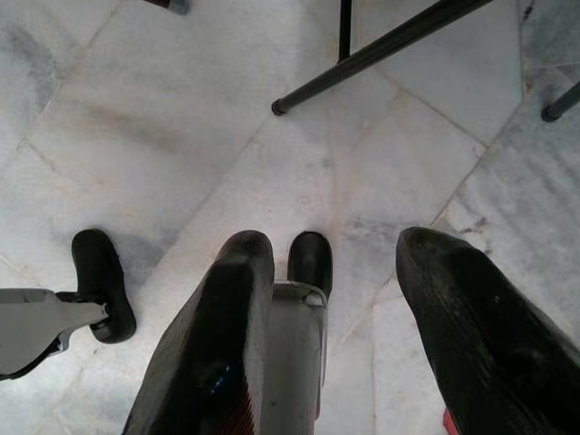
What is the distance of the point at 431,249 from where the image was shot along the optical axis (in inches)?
3.23

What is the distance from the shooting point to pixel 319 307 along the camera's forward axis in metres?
0.283

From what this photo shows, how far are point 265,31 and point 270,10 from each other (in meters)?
0.036

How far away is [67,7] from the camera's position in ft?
2.196

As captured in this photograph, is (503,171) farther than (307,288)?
Yes

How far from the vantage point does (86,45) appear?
66.7cm

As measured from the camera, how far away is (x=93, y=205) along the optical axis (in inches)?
26.35

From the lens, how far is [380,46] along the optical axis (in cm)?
35.1

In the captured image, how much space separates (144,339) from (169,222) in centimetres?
20.8

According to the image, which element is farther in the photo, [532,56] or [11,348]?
[532,56]

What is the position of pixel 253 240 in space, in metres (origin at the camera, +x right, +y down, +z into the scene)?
(-0.009, 0.006, 0.095)

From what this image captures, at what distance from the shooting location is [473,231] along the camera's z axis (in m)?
0.630

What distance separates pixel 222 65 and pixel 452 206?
450mm

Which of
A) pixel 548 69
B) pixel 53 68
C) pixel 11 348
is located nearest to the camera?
pixel 11 348

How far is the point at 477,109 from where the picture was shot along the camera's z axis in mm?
624

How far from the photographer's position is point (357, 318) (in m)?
0.640

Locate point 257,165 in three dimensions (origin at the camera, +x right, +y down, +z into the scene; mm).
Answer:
(-55, -87, 646)

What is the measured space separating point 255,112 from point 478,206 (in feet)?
1.321

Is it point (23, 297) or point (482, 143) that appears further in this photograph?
point (482, 143)

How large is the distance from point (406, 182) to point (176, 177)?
388 mm

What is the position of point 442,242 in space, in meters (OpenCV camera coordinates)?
(0.034, 0.005, 0.084)

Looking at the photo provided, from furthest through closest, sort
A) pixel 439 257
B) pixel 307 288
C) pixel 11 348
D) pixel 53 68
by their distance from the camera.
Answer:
1. pixel 53 68
2. pixel 11 348
3. pixel 307 288
4. pixel 439 257

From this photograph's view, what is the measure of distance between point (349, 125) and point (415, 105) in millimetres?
113
